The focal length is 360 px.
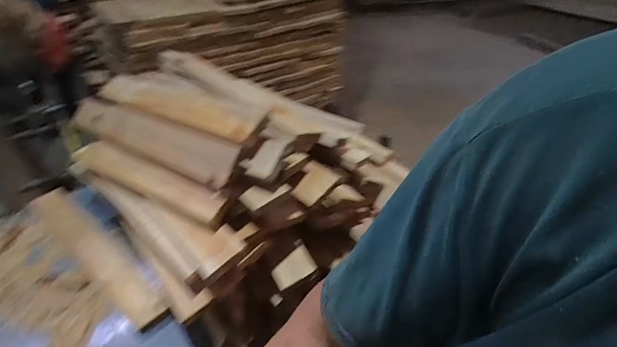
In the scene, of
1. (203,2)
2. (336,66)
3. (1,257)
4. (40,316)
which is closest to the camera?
(40,316)

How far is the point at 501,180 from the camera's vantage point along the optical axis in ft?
0.575

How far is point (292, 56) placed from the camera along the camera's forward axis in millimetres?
1886

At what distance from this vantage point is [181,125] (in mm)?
691

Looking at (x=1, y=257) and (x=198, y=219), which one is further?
(x=1, y=257)

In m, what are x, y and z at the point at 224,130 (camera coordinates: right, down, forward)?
(-0.146, -0.076, 0.630)

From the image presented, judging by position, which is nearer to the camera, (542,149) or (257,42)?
(542,149)

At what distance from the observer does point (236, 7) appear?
1.709m

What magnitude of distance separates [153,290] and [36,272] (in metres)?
0.269

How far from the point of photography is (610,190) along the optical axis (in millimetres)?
144

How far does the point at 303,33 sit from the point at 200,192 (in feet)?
5.005

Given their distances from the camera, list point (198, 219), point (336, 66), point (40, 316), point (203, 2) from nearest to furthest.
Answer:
point (198, 219) → point (40, 316) → point (203, 2) → point (336, 66)

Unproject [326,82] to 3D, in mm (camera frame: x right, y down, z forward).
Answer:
(113, -572, 2261)

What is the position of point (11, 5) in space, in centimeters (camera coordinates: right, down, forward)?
(-103.1, -58.3, 125.4)

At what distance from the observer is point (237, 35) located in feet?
5.410

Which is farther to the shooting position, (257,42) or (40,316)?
(257,42)

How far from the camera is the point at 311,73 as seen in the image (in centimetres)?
207.5

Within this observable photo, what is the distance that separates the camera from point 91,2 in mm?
1781

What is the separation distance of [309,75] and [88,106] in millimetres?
1414

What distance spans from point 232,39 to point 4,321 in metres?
1.351

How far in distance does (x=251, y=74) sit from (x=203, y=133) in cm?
123.6

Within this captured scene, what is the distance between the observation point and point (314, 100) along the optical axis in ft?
7.264

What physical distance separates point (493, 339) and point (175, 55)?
957 millimetres
